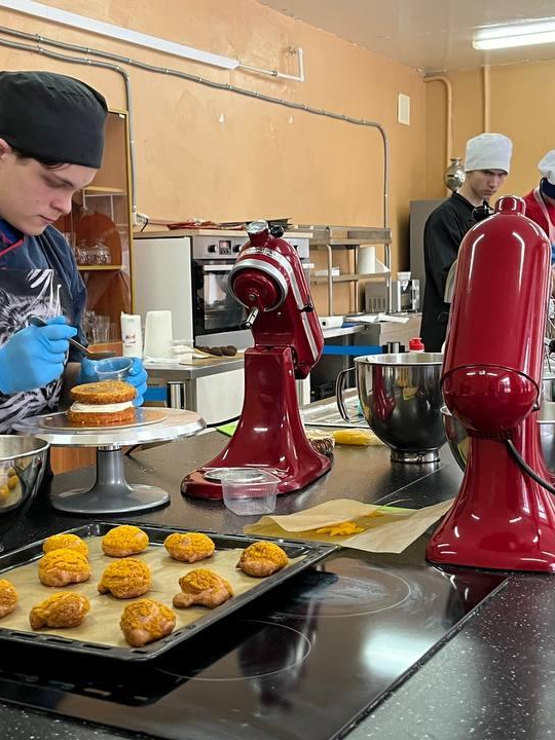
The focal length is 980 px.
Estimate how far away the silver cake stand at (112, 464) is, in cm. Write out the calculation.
Edge pixels: (15, 429), (202, 419)
Actual span ≈ 29.4 cm
Span in the image = √((202 - 15)² + (429 - 419)²) = 187 px
Distance = focal length · actual span / span in the image = 980 · 29.4 / 187 = 154.1 cm
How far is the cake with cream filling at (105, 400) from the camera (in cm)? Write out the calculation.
Edge pixels: (66, 411), (136, 411)
Actual span ≈ 11.7 cm
Span in the image = 136 - 66 = 70 px
Distance = focal length · actual span / span in the image = 980 · 11.7 / 70 = 163.8 cm
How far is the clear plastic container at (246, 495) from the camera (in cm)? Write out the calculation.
Edge pixels: (219, 478), (280, 478)
Actual span ≈ 9.4 cm
Span in the image = 280 - 219 = 61 px
Distance = focal length · actual span / span in the image = 980 · 9.4 / 61 = 151.0 cm
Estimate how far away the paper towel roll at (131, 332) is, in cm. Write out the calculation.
Edge pixels: (130, 313), (133, 356)
Actual span ≈ 19.5 cm
Span in the image = √((133 - 130)² + (356 - 313)²) = 43 px
Distance = focal length · actual span / span in the image = 980 · 19.5 / 43 = 444.4 cm
